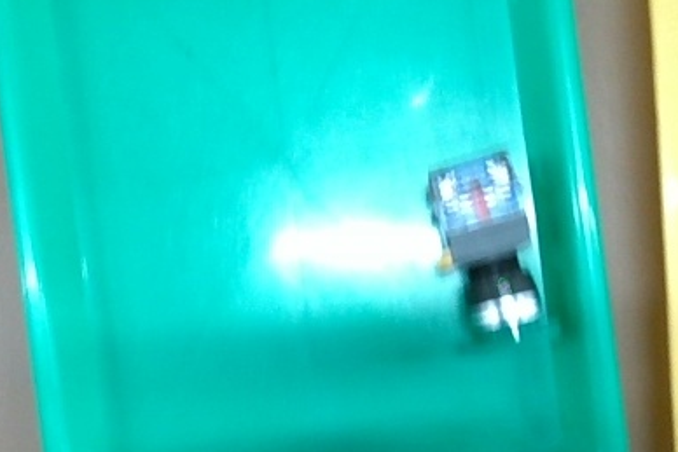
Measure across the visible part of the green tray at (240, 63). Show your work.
True size ≈ 24.6 cm
Opposite edges: (16, 231), (590, 160)
Size in the image = sqrt((590 - 16)^2 + (231 - 160)^2) = 578 px
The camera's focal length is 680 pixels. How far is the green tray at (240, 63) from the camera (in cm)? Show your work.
Depth = focal length * true size / size in the image = 680 * 24.6 / 578 = 28.9 cm
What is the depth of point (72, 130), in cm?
32.4
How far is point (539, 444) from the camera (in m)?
0.29
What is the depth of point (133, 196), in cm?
32.1
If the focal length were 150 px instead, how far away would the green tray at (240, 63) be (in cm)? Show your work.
Depth = focal length * true size / size in the image = 150 * 24.6 / 578 = 6.4 cm
